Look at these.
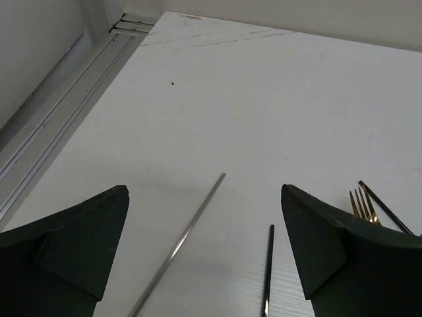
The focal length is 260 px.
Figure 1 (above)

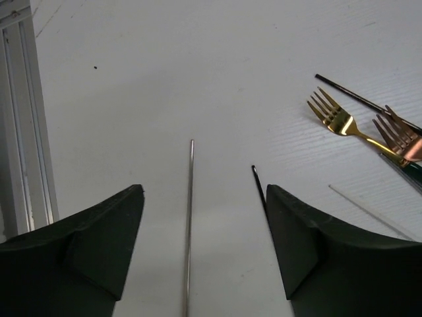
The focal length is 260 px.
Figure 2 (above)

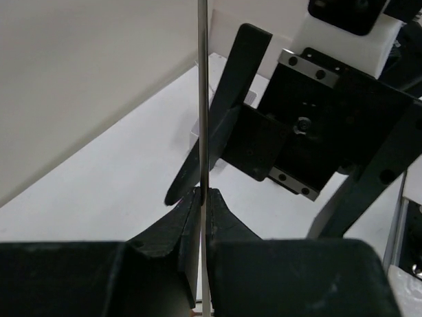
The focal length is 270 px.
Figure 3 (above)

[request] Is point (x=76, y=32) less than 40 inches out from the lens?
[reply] yes
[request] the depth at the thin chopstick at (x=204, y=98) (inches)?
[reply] Looks like 4.8 inches.
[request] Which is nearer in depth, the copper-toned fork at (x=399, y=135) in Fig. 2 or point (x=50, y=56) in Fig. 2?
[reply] The copper-toned fork at (x=399, y=135) in Fig. 2 is in front.
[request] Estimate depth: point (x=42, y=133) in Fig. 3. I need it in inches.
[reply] The depth is 20.7 inches.
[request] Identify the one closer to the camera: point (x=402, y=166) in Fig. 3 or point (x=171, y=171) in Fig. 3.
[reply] The closer one is point (x=402, y=166) in Fig. 3.
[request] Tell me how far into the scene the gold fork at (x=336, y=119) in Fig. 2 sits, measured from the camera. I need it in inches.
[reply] The depth is 10.0 inches.
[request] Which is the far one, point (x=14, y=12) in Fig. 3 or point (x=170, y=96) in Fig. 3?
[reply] Farther: point (x=170, y=96) in Fig. 3
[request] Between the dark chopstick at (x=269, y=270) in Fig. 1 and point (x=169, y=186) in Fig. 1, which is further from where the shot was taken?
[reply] Point (x=169, y=186) in Fig. 1 is deeper.
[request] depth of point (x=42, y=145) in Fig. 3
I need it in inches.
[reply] Around 21.3 inches.
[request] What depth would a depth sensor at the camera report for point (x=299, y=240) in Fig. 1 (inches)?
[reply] That's 4.8 inches.
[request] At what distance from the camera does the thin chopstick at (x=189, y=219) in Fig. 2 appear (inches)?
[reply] 10.9 inches, roughly.
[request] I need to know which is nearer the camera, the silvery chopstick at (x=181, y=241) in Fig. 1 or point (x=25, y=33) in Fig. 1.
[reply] Should be the silvery chopstick at (x=181, y=241) in Fig. 1.
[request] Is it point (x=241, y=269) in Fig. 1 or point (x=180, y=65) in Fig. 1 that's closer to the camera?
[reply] That would be point (x=241, y=269) in Fig. 1.
